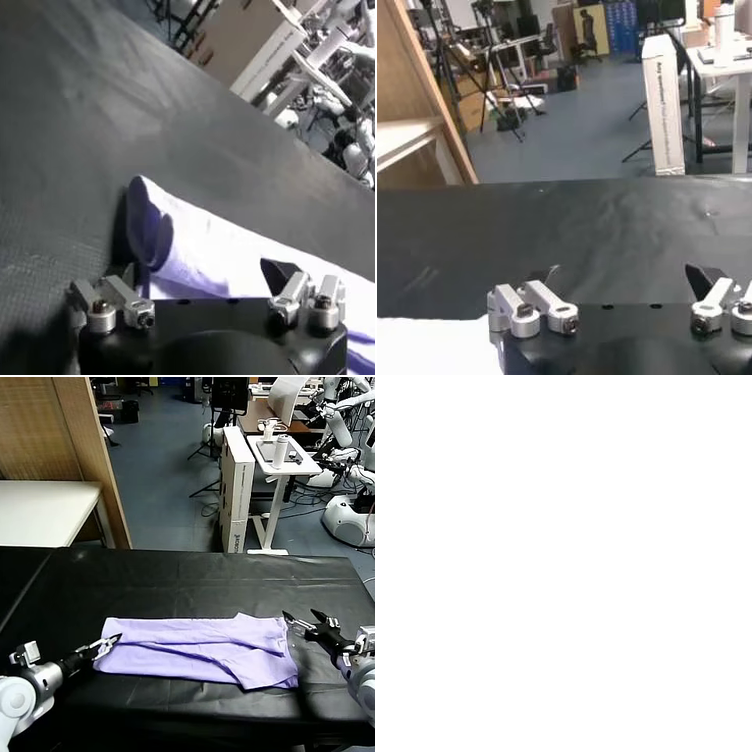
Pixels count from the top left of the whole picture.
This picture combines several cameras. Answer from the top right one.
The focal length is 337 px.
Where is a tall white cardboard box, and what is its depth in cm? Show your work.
Location: (662, 103)
Endpoints: (647, 106), (680, 103)
Size in the image = √((680 - 647)² + (106 - 103)²) = 33 px
Physical size ≈ 11.5 cm
Distance = focal length × physical size / size in the image = 337 × 11.5 / 33 = 117.4 cm
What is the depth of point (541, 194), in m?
0.582
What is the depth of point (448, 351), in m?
0.325
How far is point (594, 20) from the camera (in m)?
6.560
